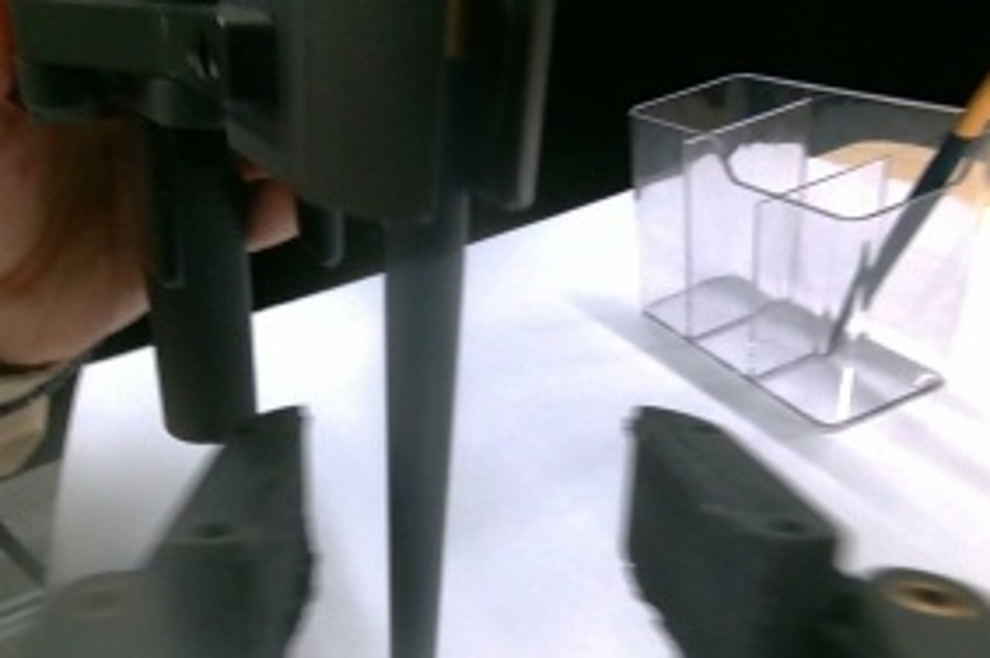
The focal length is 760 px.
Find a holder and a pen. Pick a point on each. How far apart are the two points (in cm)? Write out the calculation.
Holder: at (806, 253), depth: about 26.2 cm
Pen: at (953, 152), depth: about 23.5 cm
Offset in the image plane: about 4.2 cm
Depth offset = 26.2 - 23.5 = 2.7 cm
Straight-line distance = sqrt(offset in the image plane^2 + depth offset^2) = sqrt(4.2^2 + 2.7^2) = 5.0 cm
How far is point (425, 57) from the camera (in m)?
0.062
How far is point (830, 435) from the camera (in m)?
0.285
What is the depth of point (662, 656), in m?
0.226
